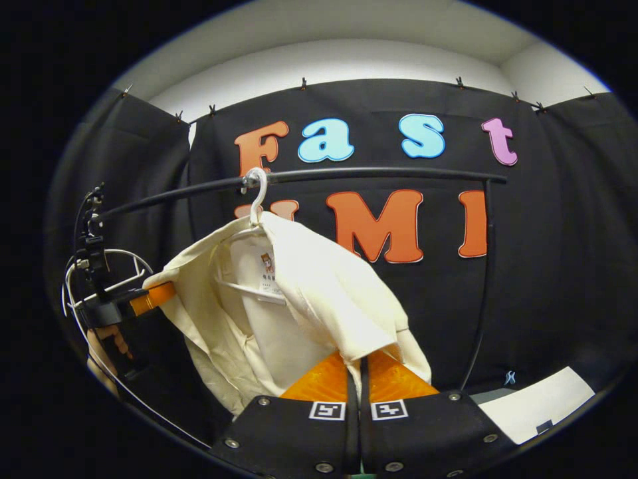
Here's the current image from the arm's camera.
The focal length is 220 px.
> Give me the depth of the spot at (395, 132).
77.5 centimetres.
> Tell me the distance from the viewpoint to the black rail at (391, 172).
30.0 centimetres.
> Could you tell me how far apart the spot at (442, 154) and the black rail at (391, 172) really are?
66.0 centimetres.
